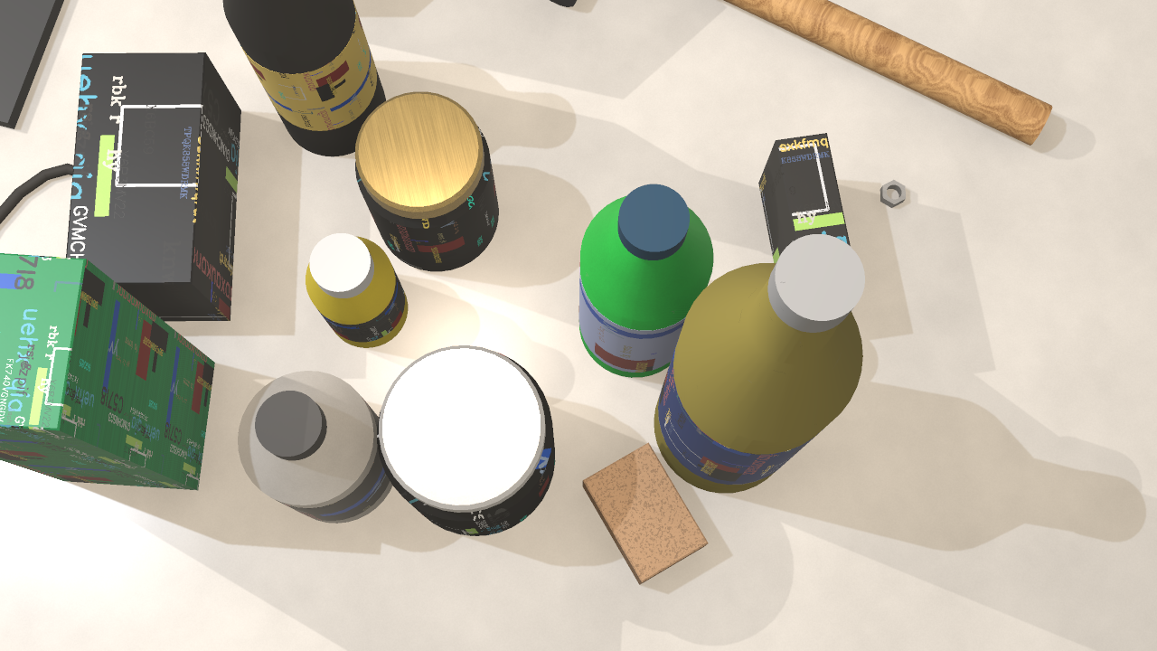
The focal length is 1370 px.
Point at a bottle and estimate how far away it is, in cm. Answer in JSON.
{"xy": [762, 365], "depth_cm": 51.9}
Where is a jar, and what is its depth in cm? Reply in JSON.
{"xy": [467, 439], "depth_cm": 63.1}
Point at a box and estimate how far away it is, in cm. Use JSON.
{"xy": [157, 180], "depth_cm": 69.4}
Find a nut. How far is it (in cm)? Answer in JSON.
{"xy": [896, 187], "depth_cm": 77.5}
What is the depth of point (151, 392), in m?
0.647
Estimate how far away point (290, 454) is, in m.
0.608
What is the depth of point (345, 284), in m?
0.668
